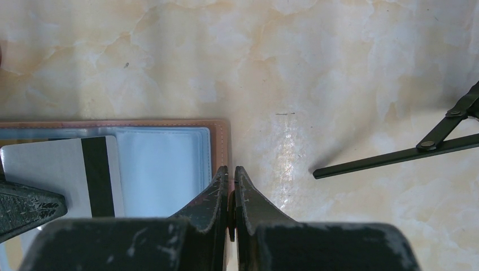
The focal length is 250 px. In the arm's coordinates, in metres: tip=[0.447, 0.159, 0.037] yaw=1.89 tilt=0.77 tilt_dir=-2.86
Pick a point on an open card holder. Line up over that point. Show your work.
Open card holder: at (169, 123)
Spot straight below the gripper: (232, 165)
Error right in the picture: about -0.040 m
Error up in the picture: about 0.028 m
Picture right, in the arm's axes = (cos(yaw), sin(yaw)) = (cos(1.89), sin(1.89)) = (-0.314, 0.949)
Picture up, in the arm's axes = (-sin(yaw), cos(yaw)) = (-0.949, -0.314)
Move = error right * picture right + error up * picture up = -0.040 * (-0.314, 0.949) + 0.028 * (-0.949, -0.314) = (-0.014, -0.047) m
Goal = tip + move = (0.447, 0.159) + (-0.014, -0.047) = (0.433, 0.112) m
Length of the move = sqrt((-0.014)^2 + (-0.047)^2) = 0.049 m
Lined up already (within 0.02 m)? 0.049 >= 0.02, so no
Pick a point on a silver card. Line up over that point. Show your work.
Silver card: at (62, 169)
Spot straight below the gripper: (232, 165)
Error right in the picture: about -0.102 m
Error up in the picture: about 0.001 m
Picture right, in the arm's axes = (cos(yaw), sin(yaw)) = (cos(1.89), sin(1.89)) = (-0.314, 0.949)
Picture up, in the arm's axes = (-sin(yaw), cos(yaw)) = (-0.949, -0.314)
Move = error right * picture right + error up * picture up = -0.102 * (-0.314, 0.949) + 0.001 * (-0.949, -0.314) = (0.031, -0.097) m
Goal = tip + move = (0.447, 0.159) + (0.031, -0.097) = (0.478, 0.062) m
Length of the move = sqrt(0.031^2 + (-0.097)^2) = 0.102 m
Lined up already (within 0.02 m)? 0.102 >= 0.02, so no
